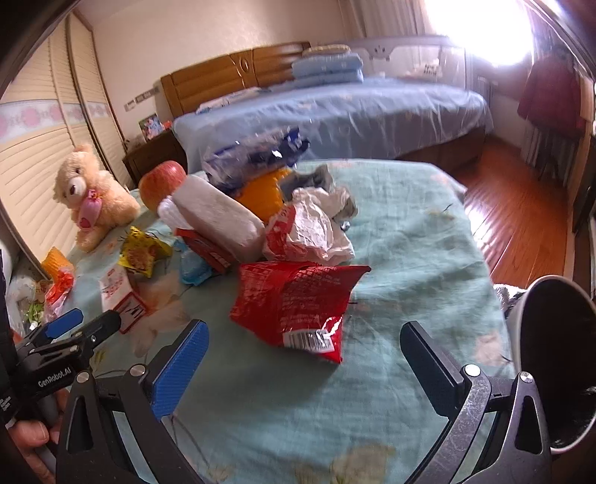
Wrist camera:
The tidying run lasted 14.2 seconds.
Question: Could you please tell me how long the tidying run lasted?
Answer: 14.2 seconds

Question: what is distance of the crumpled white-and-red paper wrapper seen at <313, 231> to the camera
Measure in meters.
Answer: 0.142 m.

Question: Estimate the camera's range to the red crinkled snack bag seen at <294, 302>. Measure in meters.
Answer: 0.132 m.

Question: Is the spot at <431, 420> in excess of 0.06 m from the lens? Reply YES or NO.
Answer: YES.

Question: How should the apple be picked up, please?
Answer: Gently, to avoid bruising it

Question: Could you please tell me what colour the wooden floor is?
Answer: Reddish brown

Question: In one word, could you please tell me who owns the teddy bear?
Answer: Unknown

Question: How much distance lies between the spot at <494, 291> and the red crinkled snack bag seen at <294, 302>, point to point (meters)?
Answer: 0.168 m.

